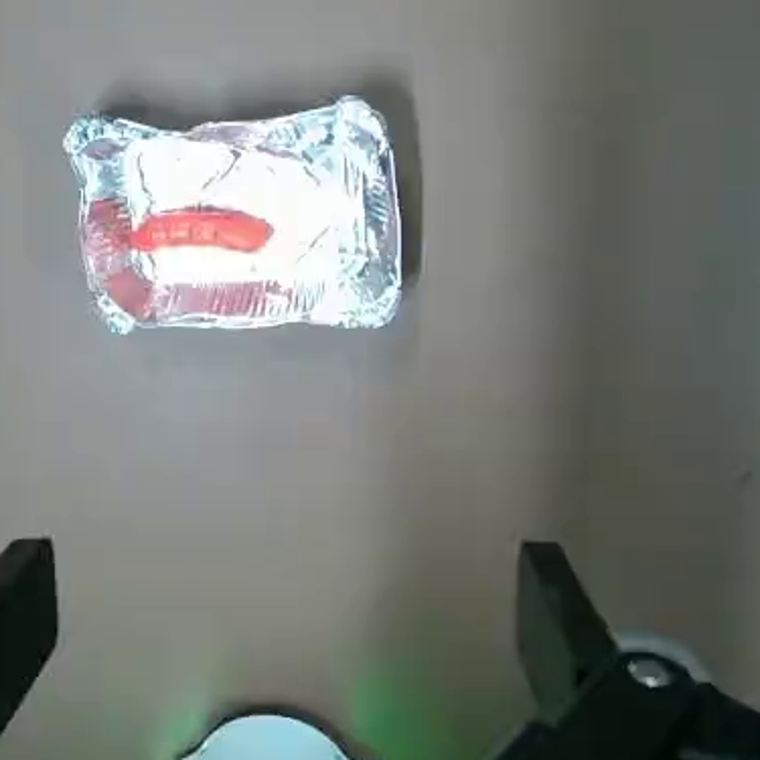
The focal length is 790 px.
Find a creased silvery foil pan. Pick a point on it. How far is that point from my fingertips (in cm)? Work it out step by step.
Where the fingertips would meet: at (292, 554), depth ≈ 15.6 cm
Creased silvery foil pan: at (319, 223), depth ≈ 57.2 cm
Ahead = object depth - fingertip depth = 57.2 - 15.6 = 41.6 cm
Right of the fingertips ≈ -0.2 cm
Down from the fingertips ≈ -10.5 cm
Distance = √(ahead² + right² + down²) = √(41.6² + (-0.2)² + (-10.5)²) = 42.9 cm
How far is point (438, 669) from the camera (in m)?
0.695
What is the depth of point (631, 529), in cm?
64.1
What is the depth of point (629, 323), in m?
0.591
